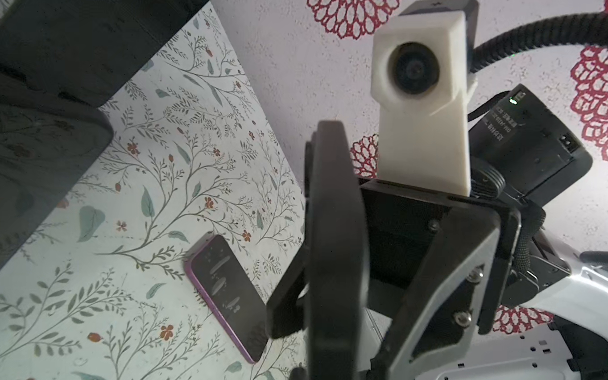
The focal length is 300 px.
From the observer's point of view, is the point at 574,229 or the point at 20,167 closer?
the point at 20,167

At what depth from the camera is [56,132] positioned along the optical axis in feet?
0.403

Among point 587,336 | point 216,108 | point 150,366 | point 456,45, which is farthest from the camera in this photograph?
point 216,108

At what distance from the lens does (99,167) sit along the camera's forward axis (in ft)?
0.979

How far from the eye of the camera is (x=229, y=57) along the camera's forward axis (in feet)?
2.046

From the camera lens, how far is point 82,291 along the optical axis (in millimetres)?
244

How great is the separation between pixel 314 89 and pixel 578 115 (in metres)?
0.530

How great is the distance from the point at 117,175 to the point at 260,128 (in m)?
0.343

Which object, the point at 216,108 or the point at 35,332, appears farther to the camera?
the point at 216,108

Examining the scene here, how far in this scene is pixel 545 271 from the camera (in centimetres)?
22.5

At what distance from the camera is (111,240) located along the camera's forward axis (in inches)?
10.99

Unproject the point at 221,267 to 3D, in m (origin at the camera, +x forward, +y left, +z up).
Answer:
(0.366, 0.099, -0.089)

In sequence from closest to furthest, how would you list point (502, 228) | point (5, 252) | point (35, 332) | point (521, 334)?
point (502, 228), point (5, 252), point (35, 332), point (521, 334)

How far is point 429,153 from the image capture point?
0.486 ft

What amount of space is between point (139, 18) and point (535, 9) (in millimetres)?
655

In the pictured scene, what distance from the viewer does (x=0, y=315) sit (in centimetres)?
20.0

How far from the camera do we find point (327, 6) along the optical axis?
0.646m

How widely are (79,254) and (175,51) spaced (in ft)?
1.079

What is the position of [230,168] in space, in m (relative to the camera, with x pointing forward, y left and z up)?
(0.482, 0.113, 0.030)

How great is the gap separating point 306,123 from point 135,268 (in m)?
0.505

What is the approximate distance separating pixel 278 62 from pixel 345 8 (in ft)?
0.581

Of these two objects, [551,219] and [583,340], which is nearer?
[583,340]

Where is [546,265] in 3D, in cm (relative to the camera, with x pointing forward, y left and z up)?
(22.4, -19.5, -5.7)
